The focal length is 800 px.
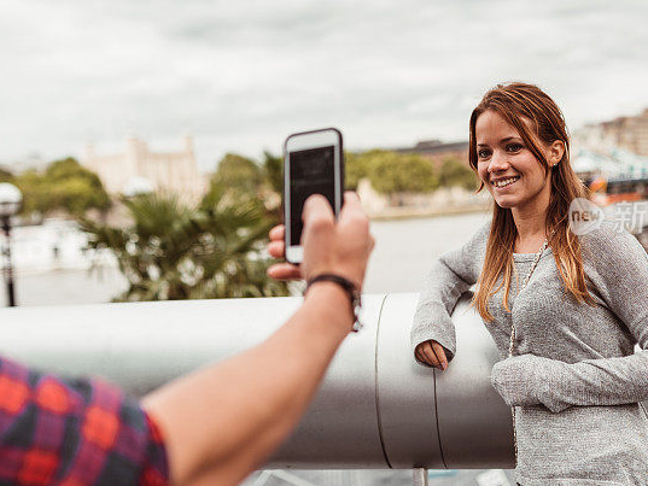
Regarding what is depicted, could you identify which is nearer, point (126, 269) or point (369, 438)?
point (369, 438)

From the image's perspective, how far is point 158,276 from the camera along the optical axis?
6.82 metres

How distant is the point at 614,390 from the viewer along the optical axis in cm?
152

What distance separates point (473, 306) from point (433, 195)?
243ft

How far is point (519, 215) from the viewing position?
1.87 m

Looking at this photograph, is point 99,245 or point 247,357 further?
point 99,245

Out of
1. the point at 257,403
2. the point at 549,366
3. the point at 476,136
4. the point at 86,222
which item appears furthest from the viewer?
the point at 86,222

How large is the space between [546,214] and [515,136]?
0.63 feet

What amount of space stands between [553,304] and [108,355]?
113cm

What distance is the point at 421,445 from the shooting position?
191cm

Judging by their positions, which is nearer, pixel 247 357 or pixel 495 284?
pixel 247 357

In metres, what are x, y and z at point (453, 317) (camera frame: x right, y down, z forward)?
(0.31, 0.18, 1.93)

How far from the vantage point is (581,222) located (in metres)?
1.71

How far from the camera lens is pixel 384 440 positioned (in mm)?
1917

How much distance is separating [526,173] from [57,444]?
57.5 inches

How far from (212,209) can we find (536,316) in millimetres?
5312

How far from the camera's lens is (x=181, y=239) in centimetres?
679

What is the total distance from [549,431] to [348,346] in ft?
1.75

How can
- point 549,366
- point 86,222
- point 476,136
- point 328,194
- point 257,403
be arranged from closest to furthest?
1. point 257,403
2. point 328,194
3. point 549,366
4. point 476,136
5. point 86,222

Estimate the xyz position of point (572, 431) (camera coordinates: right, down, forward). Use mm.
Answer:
(485, 367, 1554)

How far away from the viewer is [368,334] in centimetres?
194

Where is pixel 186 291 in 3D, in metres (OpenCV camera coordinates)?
(-1.16, 0.41, 6.84)

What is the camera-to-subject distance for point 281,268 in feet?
3.01
